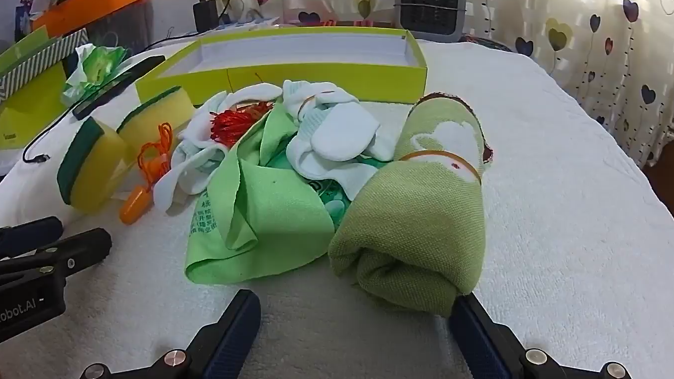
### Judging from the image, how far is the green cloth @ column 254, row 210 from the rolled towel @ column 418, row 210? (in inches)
It comes to 2.8 inches.

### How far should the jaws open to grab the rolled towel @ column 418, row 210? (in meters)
Somewhere near 0.050 meters.

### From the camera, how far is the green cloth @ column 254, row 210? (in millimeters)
Somewhere near 128 millimeters.

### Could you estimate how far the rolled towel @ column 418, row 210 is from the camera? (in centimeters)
10.3 centimeters or so.

